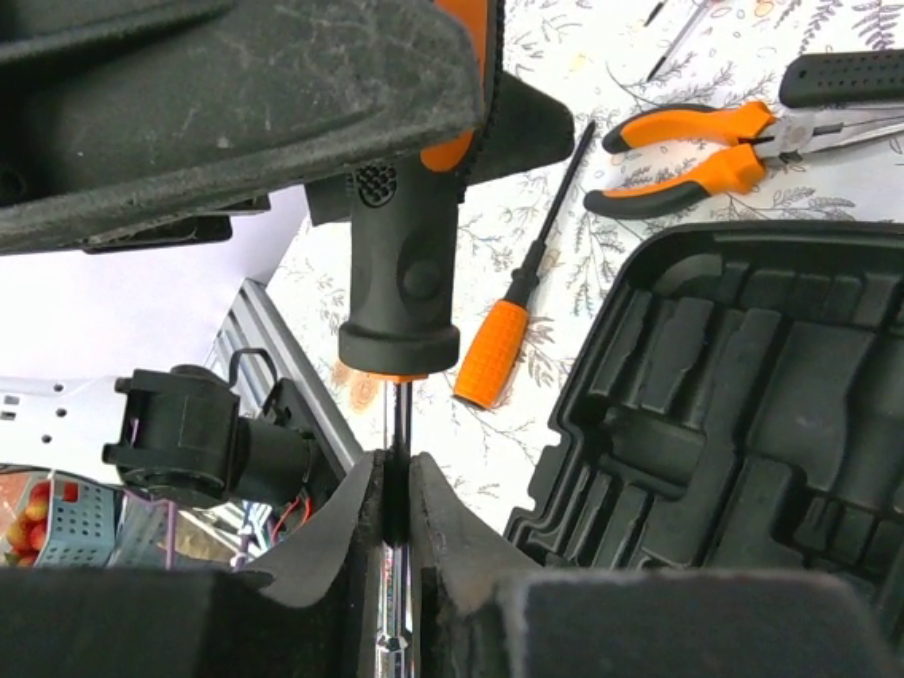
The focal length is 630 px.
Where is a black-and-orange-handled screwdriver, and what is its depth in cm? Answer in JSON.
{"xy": [492, 357], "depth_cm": 35.5}
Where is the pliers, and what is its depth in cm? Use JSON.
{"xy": [756, 136], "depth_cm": 27.5}
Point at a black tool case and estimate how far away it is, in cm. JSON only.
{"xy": [729, 417], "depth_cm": 24.1}
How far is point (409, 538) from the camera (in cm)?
12.9
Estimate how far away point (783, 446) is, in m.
0.23
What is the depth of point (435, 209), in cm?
11.1
